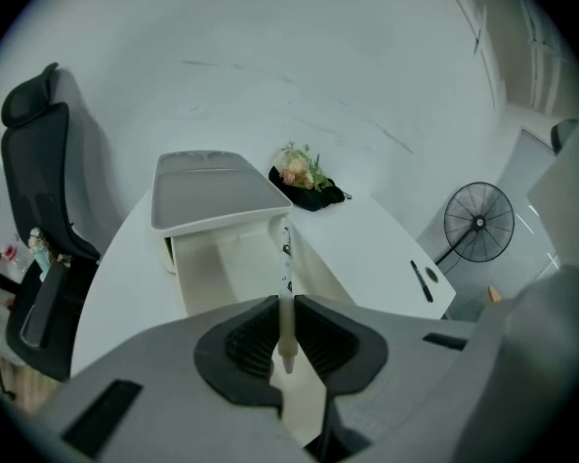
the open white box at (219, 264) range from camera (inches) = 7.5
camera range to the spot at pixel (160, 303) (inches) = 5.5
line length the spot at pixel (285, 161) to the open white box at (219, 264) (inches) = 14.7
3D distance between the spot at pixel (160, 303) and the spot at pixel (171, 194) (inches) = 5.7
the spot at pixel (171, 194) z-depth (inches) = 6.5
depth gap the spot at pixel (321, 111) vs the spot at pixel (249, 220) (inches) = 8.1
